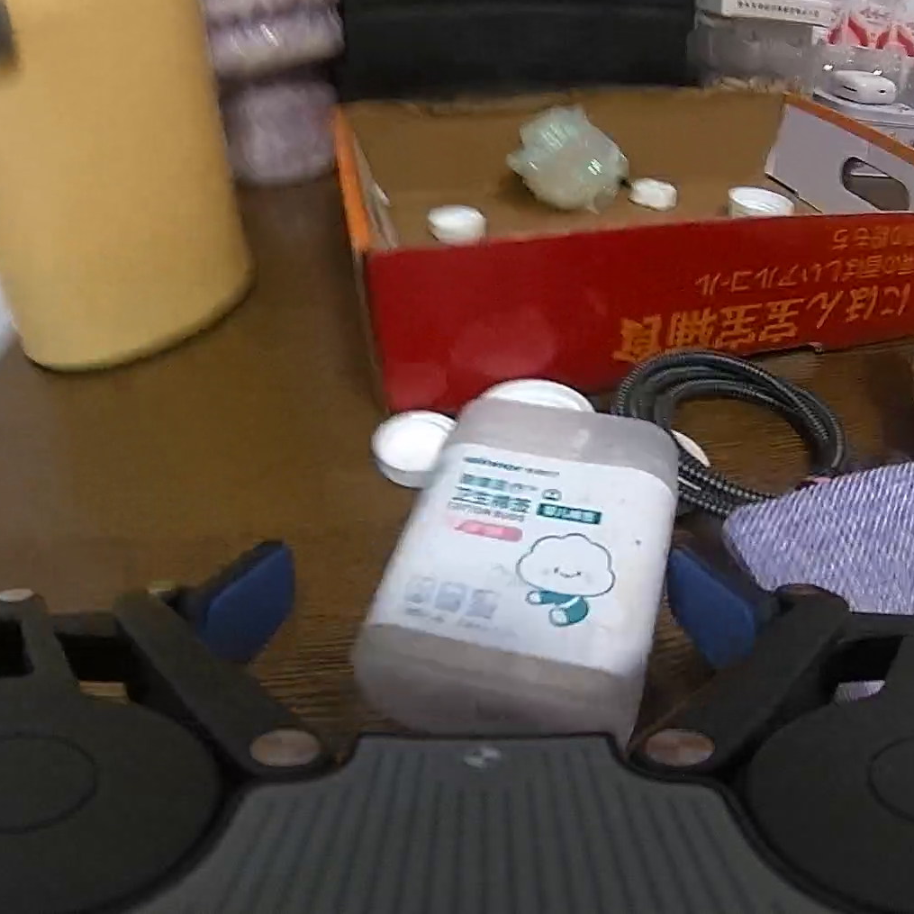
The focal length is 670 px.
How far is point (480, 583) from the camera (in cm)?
13.9
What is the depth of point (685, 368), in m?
0.238
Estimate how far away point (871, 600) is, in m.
0.132
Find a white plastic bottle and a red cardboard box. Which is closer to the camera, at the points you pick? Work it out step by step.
White plastic bottle: at (516, 602), depth ~ 13.4 cm
Red cardboard box: at (571, 298), depth ~ 23.0 cm
Depths: 13.4 < 23.0
Answer: white plastic bottle
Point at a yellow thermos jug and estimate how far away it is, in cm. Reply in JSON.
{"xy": [70, 22], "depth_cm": 19.9}
